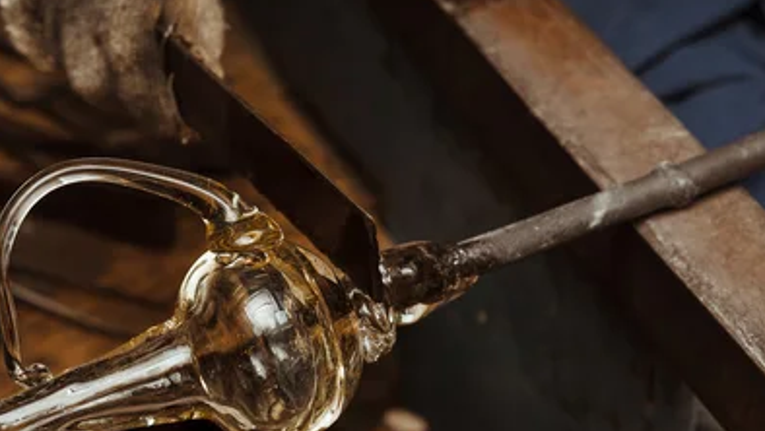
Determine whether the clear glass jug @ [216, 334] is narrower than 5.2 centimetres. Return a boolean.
False

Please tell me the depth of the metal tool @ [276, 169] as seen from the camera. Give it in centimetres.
Approximately 87.0 centimetres.

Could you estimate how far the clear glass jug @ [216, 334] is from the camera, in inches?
Roughly 30.9 inches.

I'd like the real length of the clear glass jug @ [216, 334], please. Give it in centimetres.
16.8 centimetres.

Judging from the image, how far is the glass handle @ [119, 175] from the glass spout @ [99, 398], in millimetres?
Best guess: 96 millimetres.

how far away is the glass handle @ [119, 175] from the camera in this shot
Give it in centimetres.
The depth is 78.2 centimetres.

